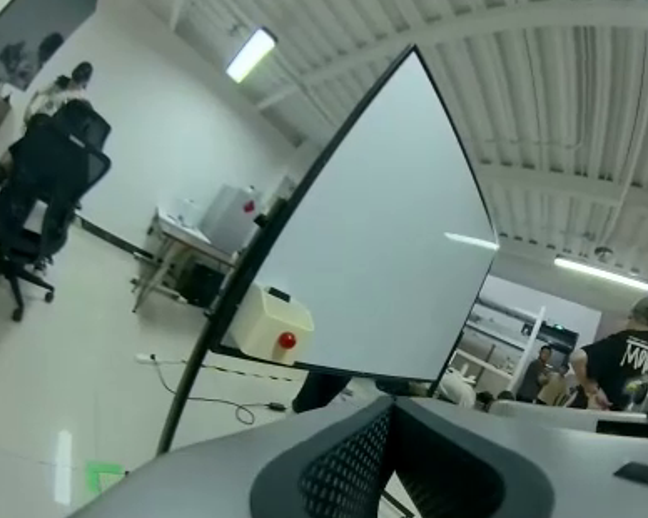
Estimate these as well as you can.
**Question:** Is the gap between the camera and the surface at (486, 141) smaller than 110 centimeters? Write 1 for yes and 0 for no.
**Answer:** 0

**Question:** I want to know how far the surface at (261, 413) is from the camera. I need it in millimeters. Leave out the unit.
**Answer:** 1805

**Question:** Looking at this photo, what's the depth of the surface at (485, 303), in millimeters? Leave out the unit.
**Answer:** 3678

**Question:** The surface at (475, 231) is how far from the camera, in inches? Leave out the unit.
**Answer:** 40.1

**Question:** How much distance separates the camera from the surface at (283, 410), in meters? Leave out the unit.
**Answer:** 1.980

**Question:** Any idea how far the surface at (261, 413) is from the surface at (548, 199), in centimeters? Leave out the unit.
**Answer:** 353.7

